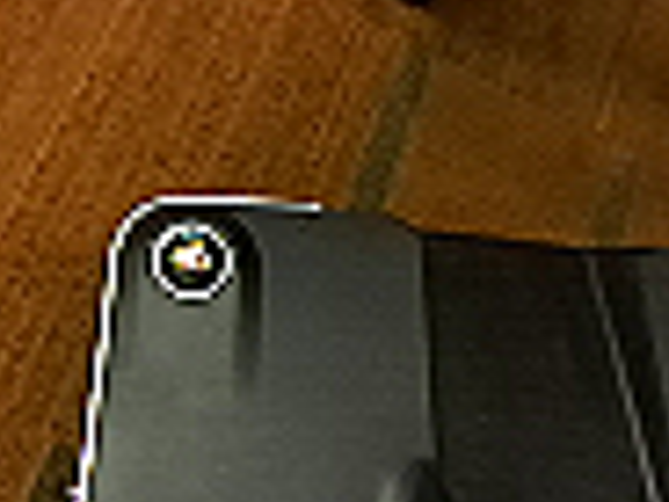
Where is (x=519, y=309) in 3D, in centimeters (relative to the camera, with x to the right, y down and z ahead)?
(14.6, 4.6, 52.9)

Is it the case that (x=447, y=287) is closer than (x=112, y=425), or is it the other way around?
(x=112, y=425)

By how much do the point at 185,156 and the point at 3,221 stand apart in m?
0.211

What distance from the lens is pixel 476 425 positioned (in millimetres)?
473

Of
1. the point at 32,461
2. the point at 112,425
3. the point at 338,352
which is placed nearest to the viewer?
the point at 112,425

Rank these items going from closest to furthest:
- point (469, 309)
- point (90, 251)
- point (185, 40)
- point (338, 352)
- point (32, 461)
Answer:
point (338, 352), point (469, 309), point (32, 461), point (90, 251), point (185, 40)

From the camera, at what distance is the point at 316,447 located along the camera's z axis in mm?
427

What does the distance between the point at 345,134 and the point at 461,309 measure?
0.385 m

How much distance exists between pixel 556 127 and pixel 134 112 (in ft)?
1.836

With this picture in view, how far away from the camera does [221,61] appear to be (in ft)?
2.674

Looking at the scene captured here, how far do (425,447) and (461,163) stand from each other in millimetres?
504

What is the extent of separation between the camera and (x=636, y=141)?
958 mm

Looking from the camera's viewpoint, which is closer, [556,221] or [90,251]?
[90,251]

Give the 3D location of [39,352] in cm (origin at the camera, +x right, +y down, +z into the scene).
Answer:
(-30.6, 10.6, 66.7)

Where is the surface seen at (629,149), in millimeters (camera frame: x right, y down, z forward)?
(411, -142, 951)

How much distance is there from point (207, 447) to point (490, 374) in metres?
0.215

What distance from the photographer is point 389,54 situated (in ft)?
2.901

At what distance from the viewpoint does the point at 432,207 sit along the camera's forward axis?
83.9 centimetres

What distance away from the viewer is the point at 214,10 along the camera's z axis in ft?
2.734

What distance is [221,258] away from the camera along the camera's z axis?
0.451 metres

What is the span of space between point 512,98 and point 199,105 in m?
0.425

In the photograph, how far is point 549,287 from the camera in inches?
21.63

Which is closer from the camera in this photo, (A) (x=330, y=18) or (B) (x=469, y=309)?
(B) (x=469, y=309)
